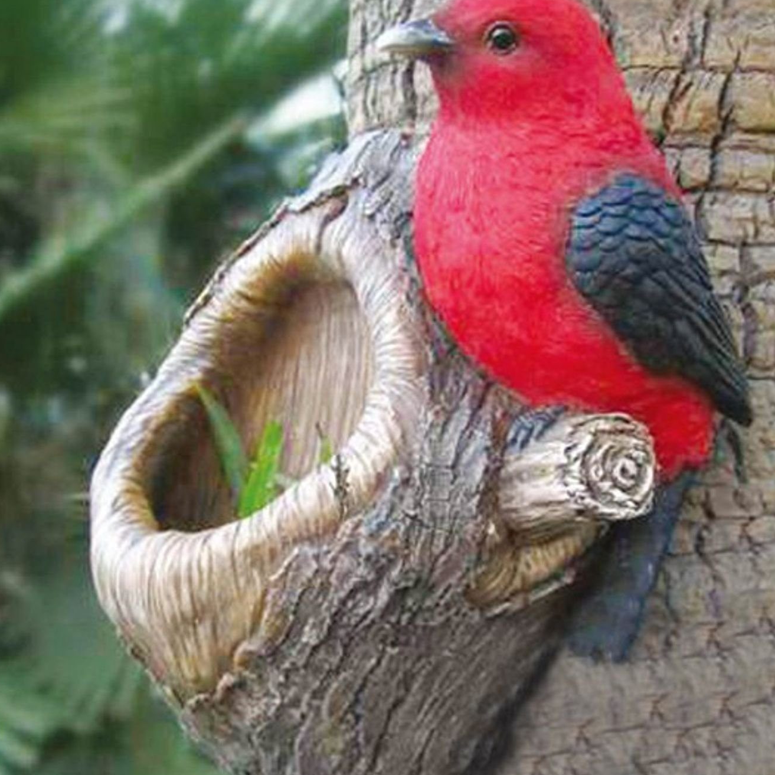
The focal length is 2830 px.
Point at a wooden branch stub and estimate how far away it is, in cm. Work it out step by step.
Pixel: (579, 475)
Edges: (499, 502), (651, 448)
Span in pixels = sqrt((651 - 499)^2 + (502 - 448)^2) = 161 px
Physical span ≈ 3.8 cm
Distance = focal length * physical span / span in pixels = 2830 * 3.8 / 161 = 66.8 cm
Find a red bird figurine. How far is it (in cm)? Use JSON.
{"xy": [569, 249], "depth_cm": 67.5}
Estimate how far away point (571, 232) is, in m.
0.675
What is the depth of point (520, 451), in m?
0.683
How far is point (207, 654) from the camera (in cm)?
70.0
